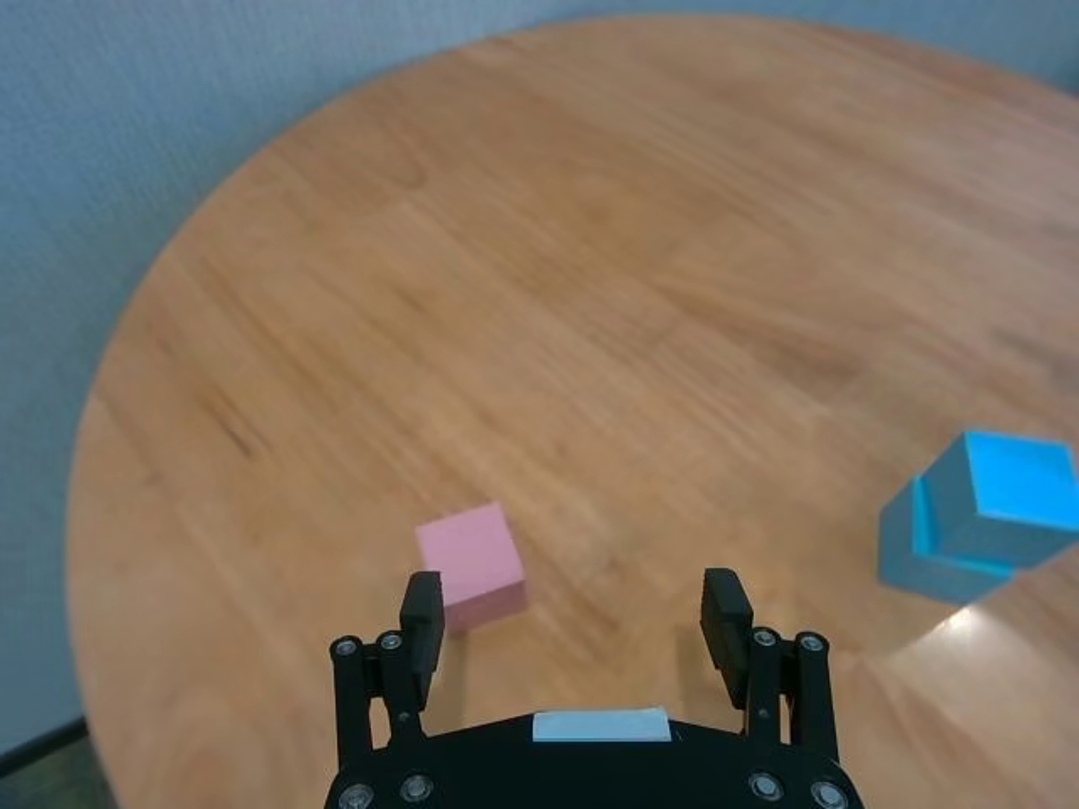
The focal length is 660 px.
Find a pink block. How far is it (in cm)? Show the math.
Location: (469, 565)
Edges: (455, 514), (492, 619)
Size in pixels = √((492 - 455)² + (619 - 514)²) = 111 px
Actual size ≈ 3.8 cm
Distance from the camera = focal length · actual size / size in pixels = 660 · 3.8 / 111 = 22.6 cm
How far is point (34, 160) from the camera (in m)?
0.383
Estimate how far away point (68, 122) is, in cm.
37.7
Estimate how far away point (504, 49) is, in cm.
45.0
